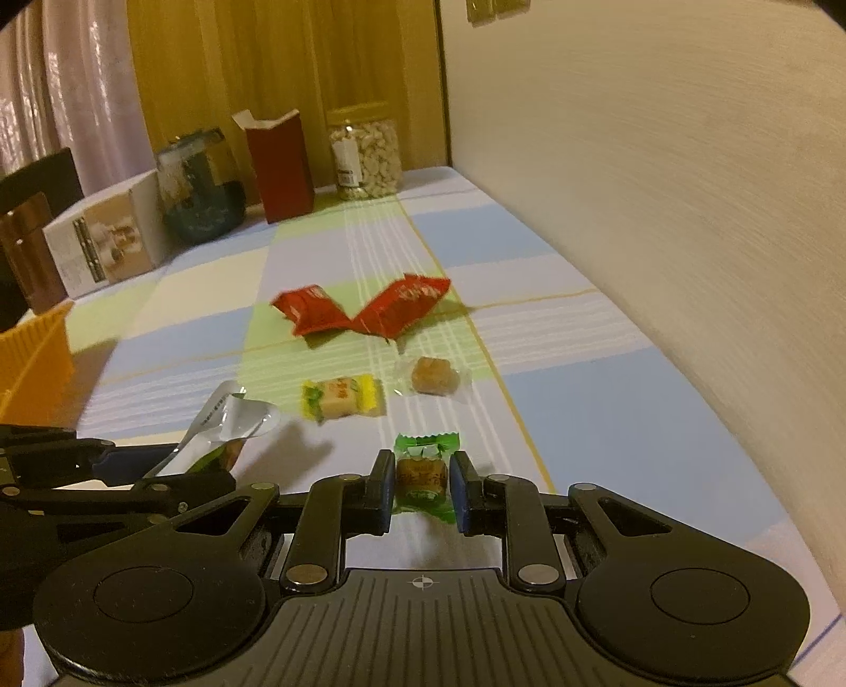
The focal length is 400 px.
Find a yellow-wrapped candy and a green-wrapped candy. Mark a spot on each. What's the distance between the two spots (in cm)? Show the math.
Yellow-wrapped candy: pixel (341, 402), depth ≈ 22.3 cm
Green-wrapped candy: pixel (422, 473), depth ≈ 13.1 cm
Difference across the image ≈ 4.8 cm
Depth difference = 22.3 - 13.1 = 9.2 cm
Total distance = √(difference across the image² + depth difference²) = √(4.8² + 9.2²) = 10.4 cm
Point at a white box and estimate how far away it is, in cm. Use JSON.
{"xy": [106, 243], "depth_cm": 41.7}
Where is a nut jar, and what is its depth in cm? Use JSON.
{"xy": [365, 159], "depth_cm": 48.6}
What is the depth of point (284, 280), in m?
0.370
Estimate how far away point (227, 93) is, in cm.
46.1
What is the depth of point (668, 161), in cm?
18.7
